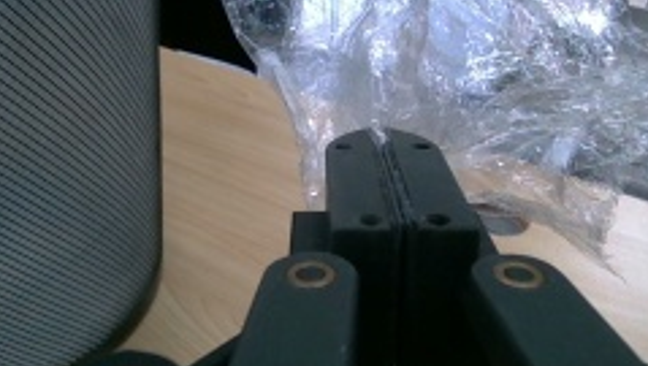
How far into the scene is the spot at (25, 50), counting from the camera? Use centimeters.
~20.6 centimeters
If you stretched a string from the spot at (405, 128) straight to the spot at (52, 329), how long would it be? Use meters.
~0.229 meters
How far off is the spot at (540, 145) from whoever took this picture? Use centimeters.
~13.7 centimeters
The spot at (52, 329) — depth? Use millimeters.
~286 millimeters
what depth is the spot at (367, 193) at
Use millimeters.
~89 millimeters
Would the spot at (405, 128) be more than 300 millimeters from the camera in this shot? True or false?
false
